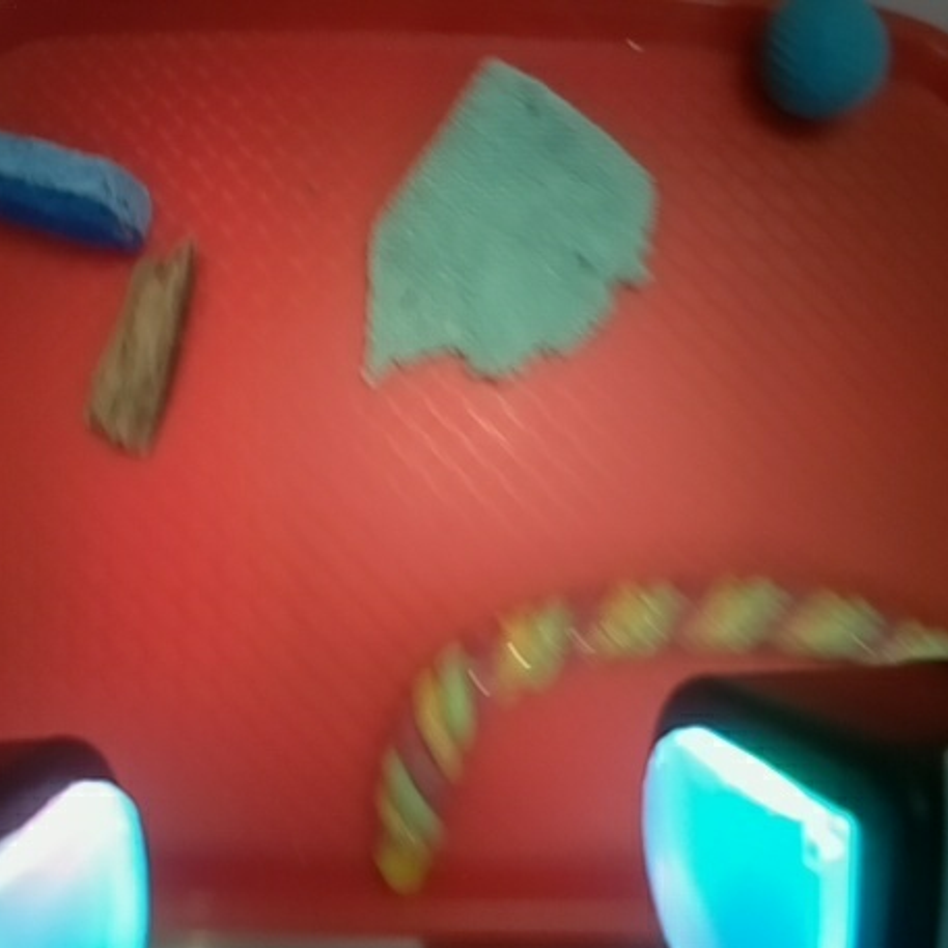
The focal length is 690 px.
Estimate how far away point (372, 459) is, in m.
0.210
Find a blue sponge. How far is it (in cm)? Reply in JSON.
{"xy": [42, 185], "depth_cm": 19.3}
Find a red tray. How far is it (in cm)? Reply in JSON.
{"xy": [834, 399], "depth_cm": 21.4}
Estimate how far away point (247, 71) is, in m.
0.220
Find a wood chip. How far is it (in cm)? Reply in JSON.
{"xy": [129, 388], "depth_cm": 20.3}
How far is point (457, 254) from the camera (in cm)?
20.8
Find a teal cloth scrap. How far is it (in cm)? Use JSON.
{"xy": [507, 243], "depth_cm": 20.8}
